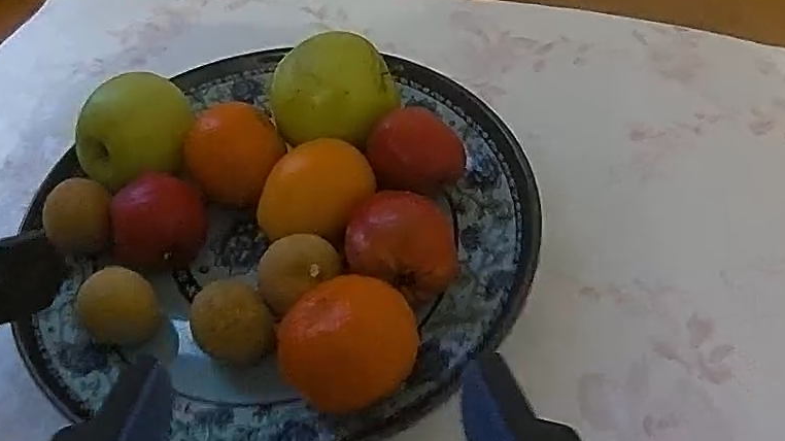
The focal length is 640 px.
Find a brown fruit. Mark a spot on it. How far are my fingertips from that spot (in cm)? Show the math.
Where the fingertips would meet: pixel (325, 379), depth ~ 12.9 cm
Brown fruit: pixel (76, 214), depth ~ 19.5 cm
Ahead = object depth - fingertip depth = 19.5 - 12.9 = 6.6 cm
Right of the fingertips ~ -7.9 cm
Down from the fingertips ~ -3.3 cm
Total distance = sqrt(ahead**2 + right**2 + down**2) = sqrt(6.6**2 + (-7.9)**2 + (-3.3)**2) = 10.8 cm
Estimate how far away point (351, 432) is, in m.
0.149
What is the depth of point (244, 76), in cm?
25.8
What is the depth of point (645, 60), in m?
0.257
